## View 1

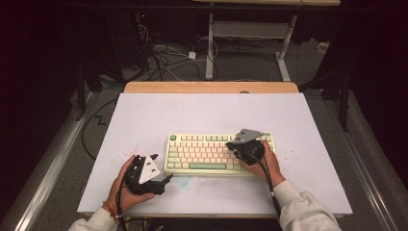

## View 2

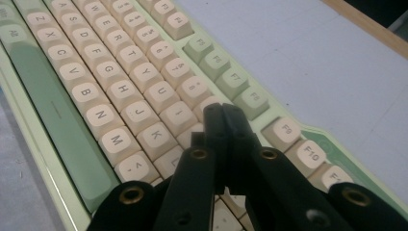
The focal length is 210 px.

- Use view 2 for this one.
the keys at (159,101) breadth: 0.7in.
